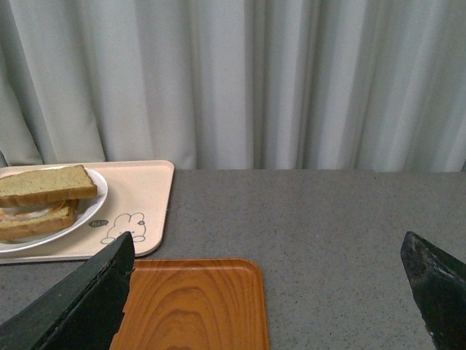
How far apart sideways are the gripper tips and the orange tray seen at (189, 307), and in what direction?
left: 2.5 inches

Approach-axis distance from fingertips to the orange tray seen at (189, 307), please.
7.1 inches

